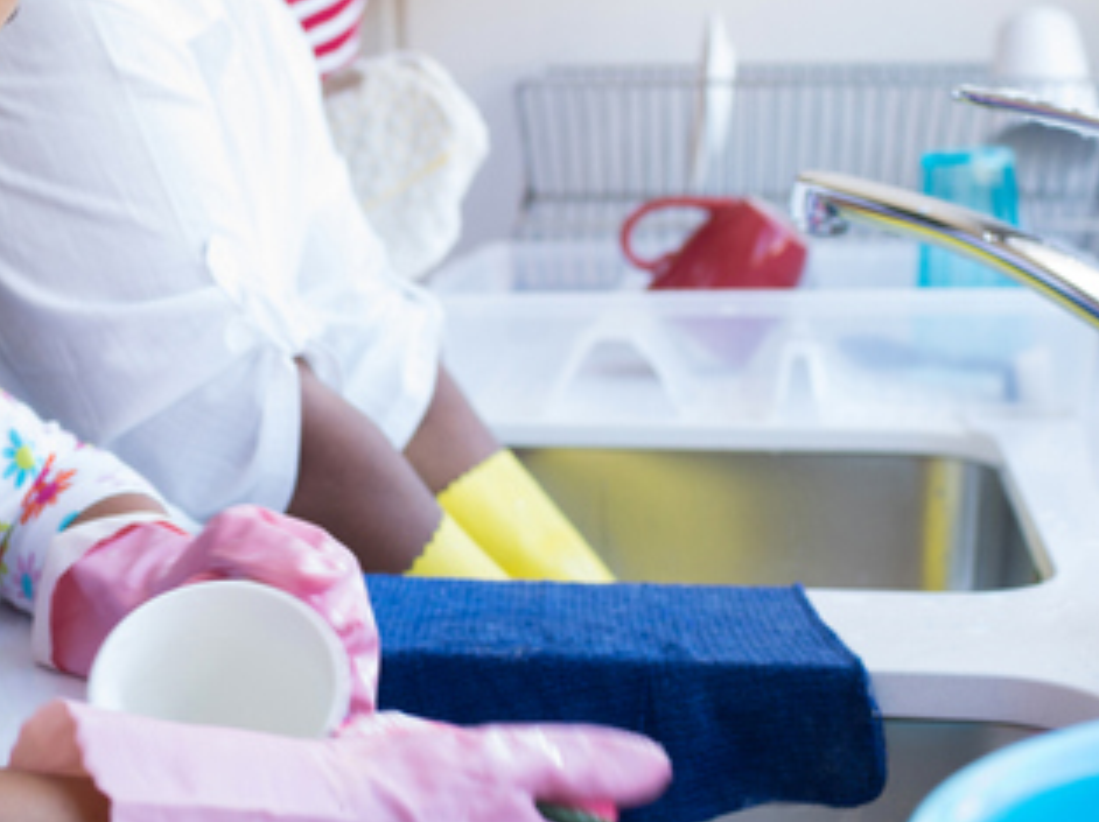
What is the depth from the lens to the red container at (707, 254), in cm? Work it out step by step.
Opposite edges: (619, 242), (807, 243)
Actual size across the view ≈ 18.5 cm
Size in pixels = √((807 - 619)² + (243 - 242)²) = 188 px
Focal length ≈ 1920 px
Distance from the camera = focal length · actual size / size in pixels = 1920 · 18.5 / 188 = 188.9 cm
